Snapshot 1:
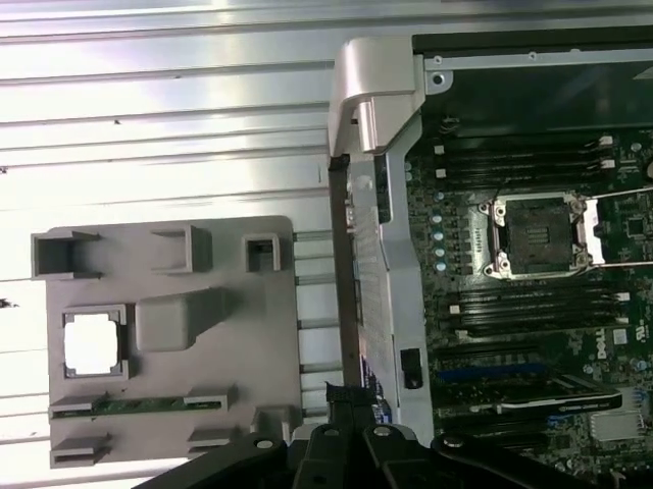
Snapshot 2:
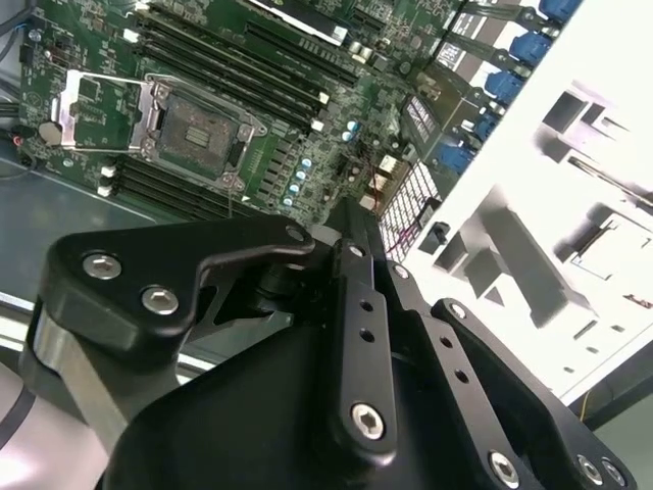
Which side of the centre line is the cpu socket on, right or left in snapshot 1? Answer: right
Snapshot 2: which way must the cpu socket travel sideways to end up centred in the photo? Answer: right
